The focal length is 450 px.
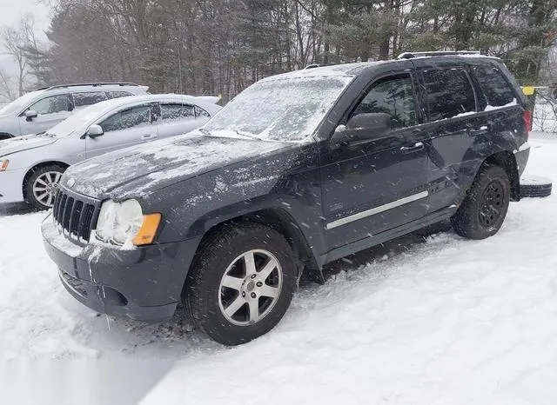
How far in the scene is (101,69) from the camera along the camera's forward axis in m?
39.8

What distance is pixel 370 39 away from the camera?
58.1 ft

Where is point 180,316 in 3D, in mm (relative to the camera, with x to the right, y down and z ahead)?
(-749, 875, 3432)

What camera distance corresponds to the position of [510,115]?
464cm

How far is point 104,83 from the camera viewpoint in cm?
1009

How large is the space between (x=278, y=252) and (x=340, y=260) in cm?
145

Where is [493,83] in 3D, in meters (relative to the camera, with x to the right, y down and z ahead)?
(2.21, -1.22, 4.60)

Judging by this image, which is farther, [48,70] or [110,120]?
[48,70]

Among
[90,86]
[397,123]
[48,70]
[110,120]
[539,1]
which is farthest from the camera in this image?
[48,70]

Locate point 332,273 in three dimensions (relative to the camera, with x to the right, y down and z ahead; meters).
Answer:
(0.49, 0.64, 4.07)

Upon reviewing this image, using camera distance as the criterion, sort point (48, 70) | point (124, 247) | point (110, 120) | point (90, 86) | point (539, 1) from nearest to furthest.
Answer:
point (124, 247)
point (110, 120)
point (90, 86)
point (539, 1)
point (48, 70)

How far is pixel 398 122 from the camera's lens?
3.82m

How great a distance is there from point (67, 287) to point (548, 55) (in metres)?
17.2

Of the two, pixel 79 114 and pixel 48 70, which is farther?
pixel 48 70

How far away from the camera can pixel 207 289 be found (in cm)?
276

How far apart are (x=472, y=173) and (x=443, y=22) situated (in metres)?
13.6

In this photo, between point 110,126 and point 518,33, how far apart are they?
14.3m

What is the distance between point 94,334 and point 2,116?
8.40 meters

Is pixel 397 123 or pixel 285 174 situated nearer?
pixel 285 174

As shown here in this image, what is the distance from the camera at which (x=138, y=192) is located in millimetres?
2656

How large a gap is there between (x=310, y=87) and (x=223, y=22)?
81.5 feet

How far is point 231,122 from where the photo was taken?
415 cm

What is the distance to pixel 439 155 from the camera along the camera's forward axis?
4043 millimetres
